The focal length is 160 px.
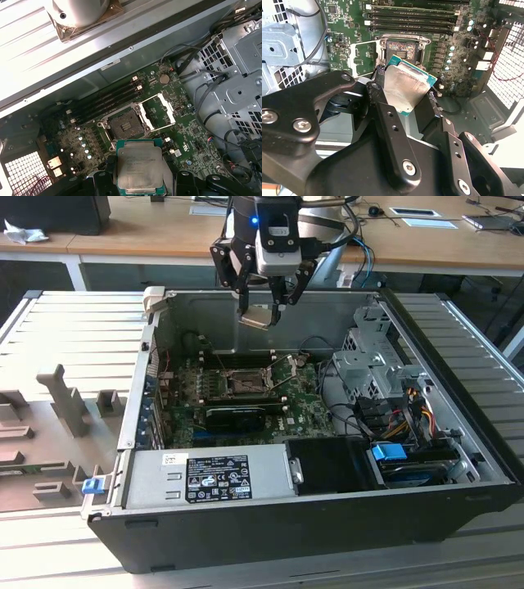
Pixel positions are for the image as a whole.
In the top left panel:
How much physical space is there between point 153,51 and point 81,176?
0.276m

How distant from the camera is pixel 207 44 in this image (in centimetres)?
30.0

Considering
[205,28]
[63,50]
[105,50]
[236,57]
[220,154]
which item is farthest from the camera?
[63,50]

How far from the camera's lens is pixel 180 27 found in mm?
190

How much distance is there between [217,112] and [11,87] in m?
0.446

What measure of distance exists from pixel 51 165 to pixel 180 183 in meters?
0.276

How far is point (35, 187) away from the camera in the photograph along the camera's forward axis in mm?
250

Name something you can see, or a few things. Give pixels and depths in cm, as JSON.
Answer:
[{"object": "cpu cover", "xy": [161, 109], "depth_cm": 33.2}]

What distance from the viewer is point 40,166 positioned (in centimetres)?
28.5

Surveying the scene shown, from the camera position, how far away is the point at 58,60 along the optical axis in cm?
36.4

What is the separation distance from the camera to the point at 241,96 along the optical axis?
0.250 meters

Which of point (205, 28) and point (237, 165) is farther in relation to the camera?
point (237, 165)

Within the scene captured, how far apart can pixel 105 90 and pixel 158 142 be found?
0.196 meters

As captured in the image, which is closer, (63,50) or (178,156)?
(178,156)

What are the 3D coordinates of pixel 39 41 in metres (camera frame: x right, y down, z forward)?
(-0.207, -0.133, 0.368)

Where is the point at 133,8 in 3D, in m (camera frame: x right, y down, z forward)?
(0.007, -0.212, 0.372)

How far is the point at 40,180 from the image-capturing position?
268mm

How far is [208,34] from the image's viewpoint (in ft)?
1.049
